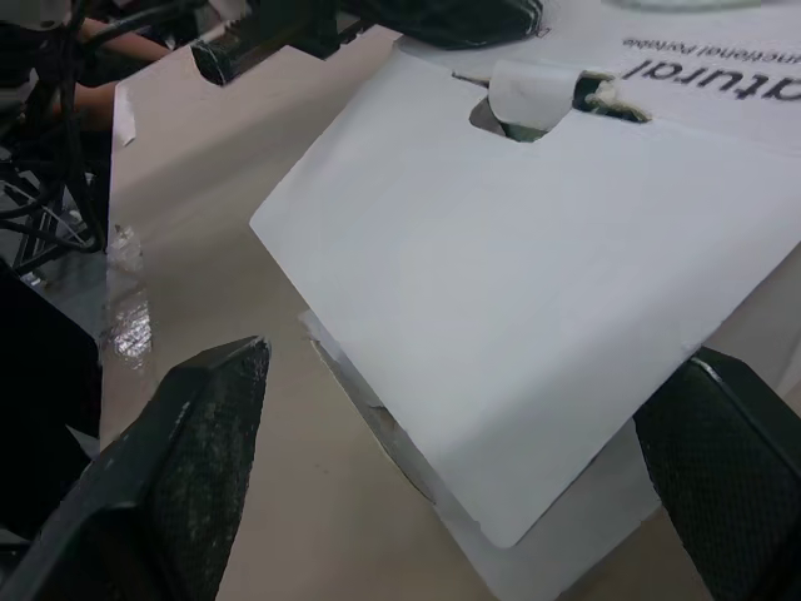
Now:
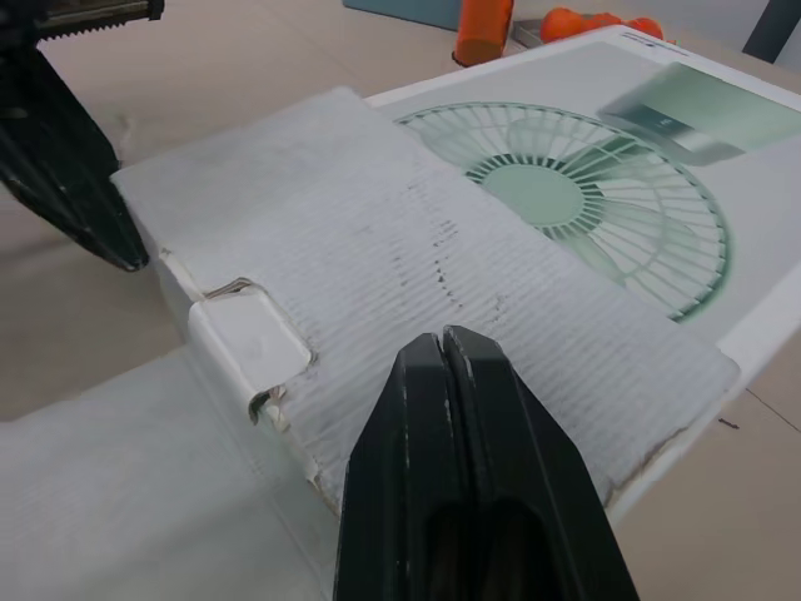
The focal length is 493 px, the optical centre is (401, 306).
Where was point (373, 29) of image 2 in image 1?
out of view
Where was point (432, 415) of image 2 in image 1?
on the gripper
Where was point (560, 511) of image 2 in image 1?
on the gripper
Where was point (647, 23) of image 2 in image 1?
out of view
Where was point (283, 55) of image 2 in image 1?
out of view
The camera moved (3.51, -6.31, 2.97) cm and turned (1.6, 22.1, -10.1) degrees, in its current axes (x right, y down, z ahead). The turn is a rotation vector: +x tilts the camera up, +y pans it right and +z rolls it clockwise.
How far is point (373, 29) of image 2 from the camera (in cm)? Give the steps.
Same point in image 1: out of view, so can't triangulate
Estimated depth ≈ 44.2 cm
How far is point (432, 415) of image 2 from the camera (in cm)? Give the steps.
Same point in image 1: it moves with the camera, so can't triangulate
Estimated depth ≈ 7.0 cm
